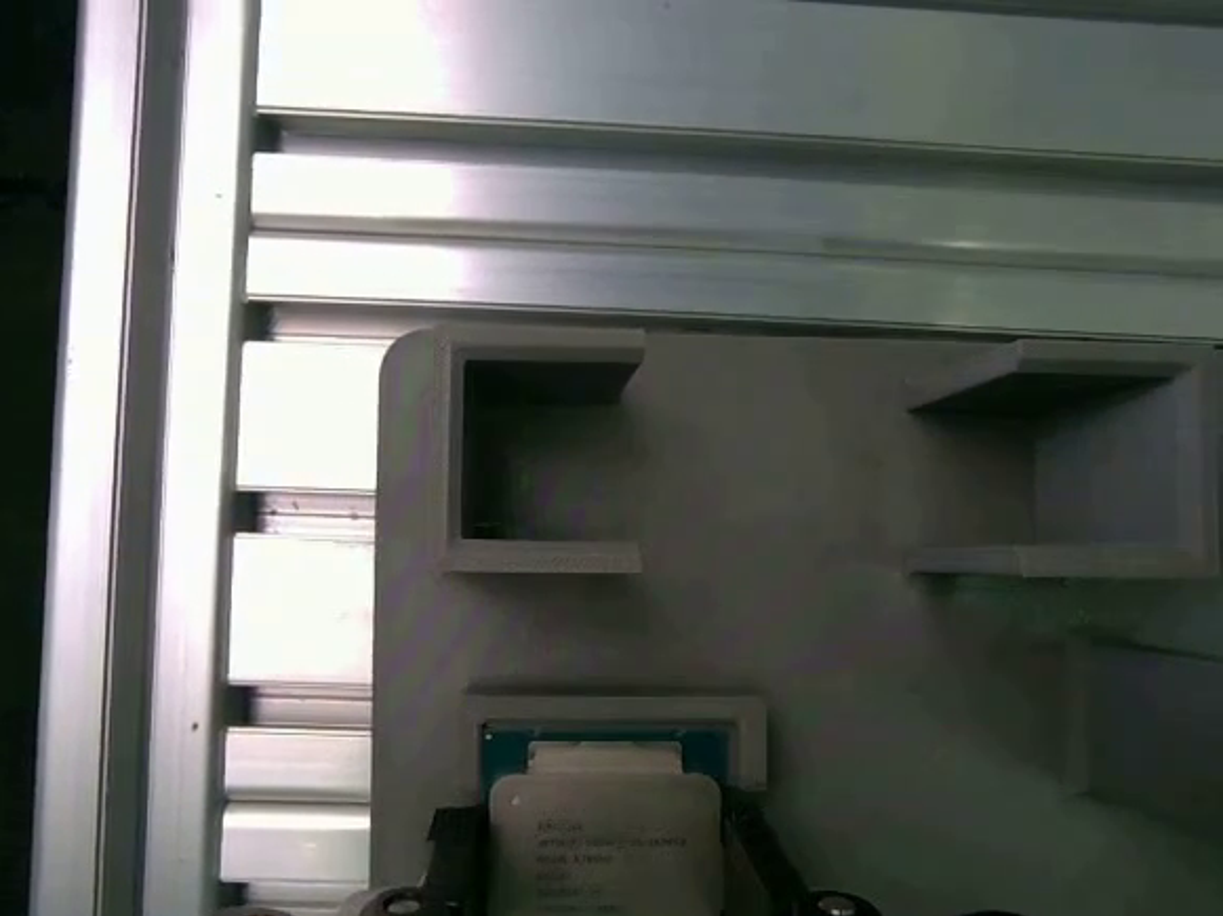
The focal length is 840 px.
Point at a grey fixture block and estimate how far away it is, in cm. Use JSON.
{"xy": [1083, 432], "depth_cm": 15.7}
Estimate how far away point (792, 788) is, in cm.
16.9
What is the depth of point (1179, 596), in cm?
17.3
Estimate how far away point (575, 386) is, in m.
0.152
